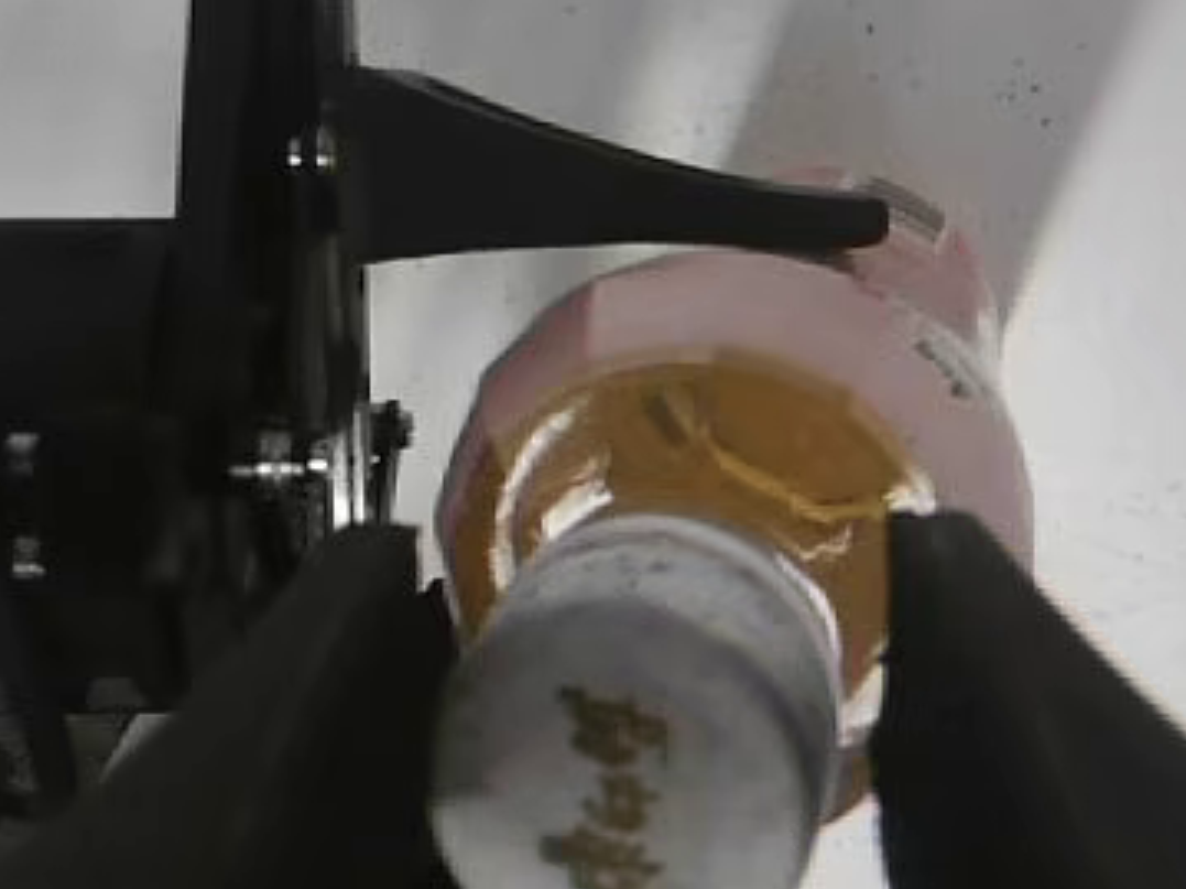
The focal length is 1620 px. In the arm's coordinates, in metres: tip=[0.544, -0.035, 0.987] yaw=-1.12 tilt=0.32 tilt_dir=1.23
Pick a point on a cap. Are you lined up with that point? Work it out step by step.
Cap: pixel (632, 778)
Going straight down, the gripper lands at: (659, 638)
Offset right in the picture ~ 0.001 m
Offset up in the picture ~ -0.006 m
Picture right, in the arm's axes = (cos(yaw), sin(yaw)) = (cos(-1.12), sin(-1.12)) = (0.436, -0.900)
Picture up, in the arm's axes = (-sin(yaw), cos(yaw)) = (0.900, 0.436)
Move = offset right * picture right + offset up * picture up = 0.001 * (0.436, -0.900) + (-0.006) * (0.900, 0.436) = (-0.005, -0.004) m
Goal = tip + move = (0.544, -0.035) + (-0.005, -0.004) = (0.539, -0.039) m
Distance to move = sqrt((-0.005)**2 + (-0.004)**2) = 0.006 m
Lined up (within 0.02 m)? 0.006 < 0.02, so yes
